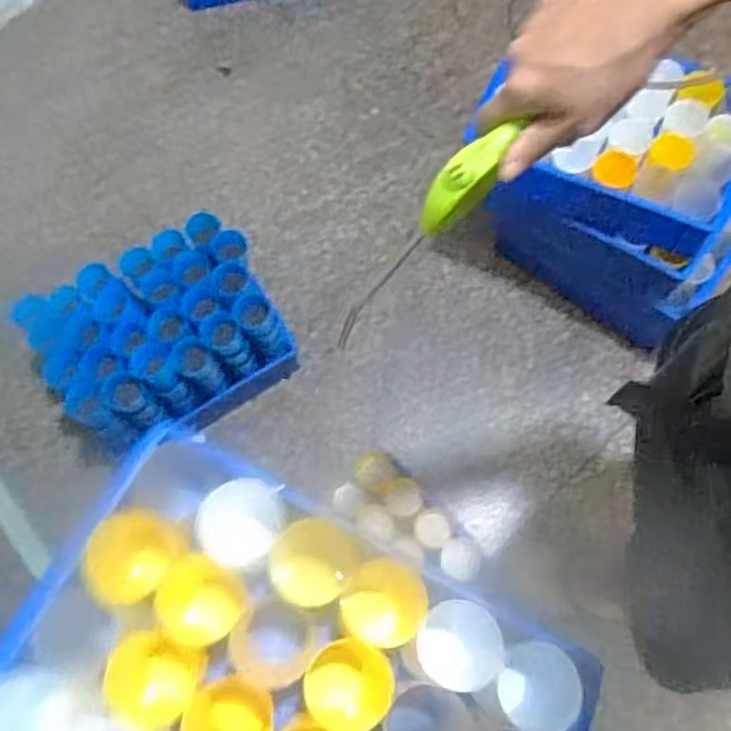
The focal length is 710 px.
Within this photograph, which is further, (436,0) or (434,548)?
(436,0)

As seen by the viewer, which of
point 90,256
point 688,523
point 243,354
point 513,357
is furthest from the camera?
point 90,256

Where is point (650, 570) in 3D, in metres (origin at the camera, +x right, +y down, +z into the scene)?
(0.277, 0.199, 0.690)

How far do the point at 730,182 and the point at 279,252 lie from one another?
84.1 centimetres

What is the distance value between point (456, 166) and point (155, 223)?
4.113 feet

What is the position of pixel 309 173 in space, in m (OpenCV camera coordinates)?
(-0.121, -0.415, 1.534)

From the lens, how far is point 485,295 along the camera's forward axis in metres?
1.431

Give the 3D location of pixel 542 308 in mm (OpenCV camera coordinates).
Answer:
(351, -114, 1408)

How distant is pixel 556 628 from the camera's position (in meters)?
1.156

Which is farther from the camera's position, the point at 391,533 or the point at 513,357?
the point at 513,357

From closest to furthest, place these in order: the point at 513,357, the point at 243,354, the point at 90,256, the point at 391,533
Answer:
the point at 391,533 → the point at 243,354 → the point at 513,357 → the point at 90,256

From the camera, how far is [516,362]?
138.0 cm

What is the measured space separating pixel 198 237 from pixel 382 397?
45.3cm

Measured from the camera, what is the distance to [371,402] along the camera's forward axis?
4.498 ft

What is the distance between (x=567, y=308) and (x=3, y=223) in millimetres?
1198

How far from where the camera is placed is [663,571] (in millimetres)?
685

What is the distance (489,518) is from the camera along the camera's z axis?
1.255m

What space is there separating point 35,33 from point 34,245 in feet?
1.714

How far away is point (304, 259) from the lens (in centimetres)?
147.6

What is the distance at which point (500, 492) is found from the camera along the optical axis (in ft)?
4.249

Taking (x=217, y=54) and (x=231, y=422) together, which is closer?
(x=231, y=422)

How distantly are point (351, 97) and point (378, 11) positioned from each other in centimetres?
24.6

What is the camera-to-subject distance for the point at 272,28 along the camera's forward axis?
165.7 centimetres
